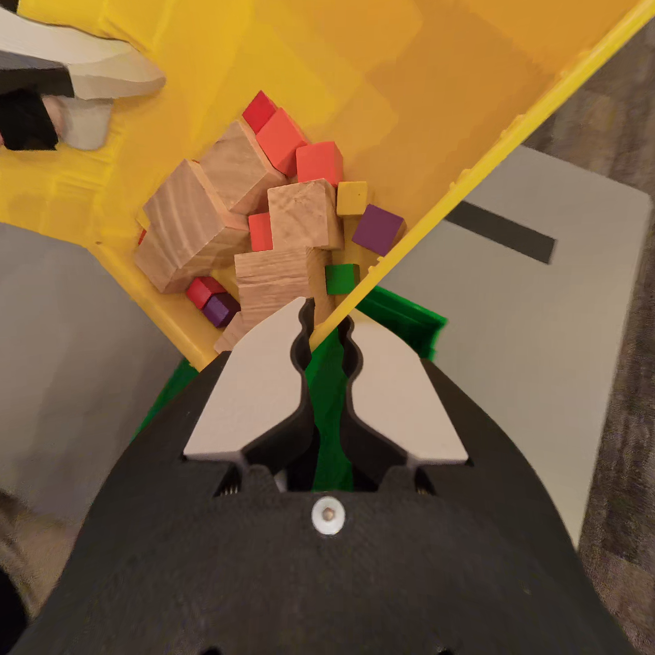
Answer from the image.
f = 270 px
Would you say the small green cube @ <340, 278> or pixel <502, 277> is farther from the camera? pixel <502, 277>
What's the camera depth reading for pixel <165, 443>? 65 millimetres
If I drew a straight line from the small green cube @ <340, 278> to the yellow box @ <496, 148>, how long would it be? 104 millimetres
